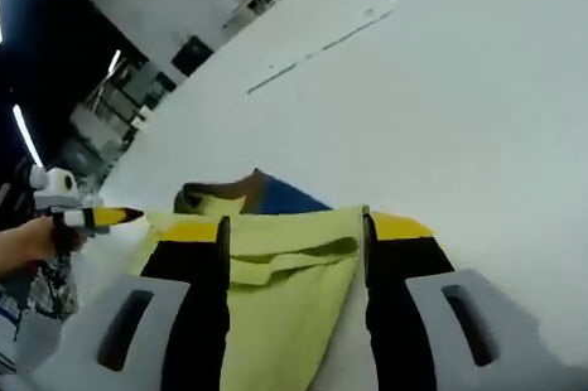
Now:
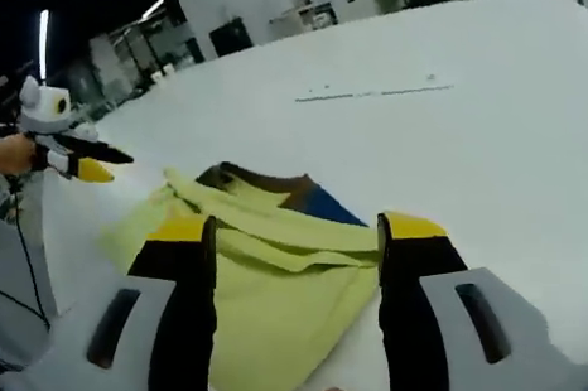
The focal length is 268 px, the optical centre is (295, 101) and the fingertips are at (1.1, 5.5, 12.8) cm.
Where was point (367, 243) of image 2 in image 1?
[332, 232]
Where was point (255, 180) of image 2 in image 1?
[218, 192]
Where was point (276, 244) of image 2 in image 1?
[241, 257]
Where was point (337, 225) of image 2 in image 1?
[298, 217]
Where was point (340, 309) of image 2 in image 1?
[312, 315]
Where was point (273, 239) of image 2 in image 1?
[238, 253]
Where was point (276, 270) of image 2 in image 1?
[243, 286]
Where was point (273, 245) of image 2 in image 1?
[238, 259]
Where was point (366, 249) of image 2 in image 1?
[332, 239]
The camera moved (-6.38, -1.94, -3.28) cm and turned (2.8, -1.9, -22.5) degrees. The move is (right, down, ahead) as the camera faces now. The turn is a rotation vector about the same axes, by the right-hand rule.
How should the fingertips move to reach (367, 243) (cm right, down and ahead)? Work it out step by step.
In image 1: (332, 232)
Lens distortion: too large to triangulate
Estimated depth ≈ 17.1 cm
Right of the camera ≈ 5.3 cm
Down from the camera ≈ 10.4 cm
From the fingertips = (right, down, depth) - fingertips = (5.3, 10.4, 17.1) - (1.1, 5.5, 12.8) = (4.2, 4.9, 4.3) cm
Between the fingers? no
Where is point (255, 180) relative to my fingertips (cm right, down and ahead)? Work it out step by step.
In image 1: (218, 192)
Lens distortion: too large to triangulate
Estimated depth ≈ 31.0 cm
Right of the camera ≈ -4.8 cm
Down from the camera ≈ 9.6 cm
From the fingertips = (right, down, depth) - fingertips = (-4.8, 9.6, 31.0) - (1.1, 5.5, 12.8) = (-5.9, 4.1, 18.2) cm
Between the fingers? no
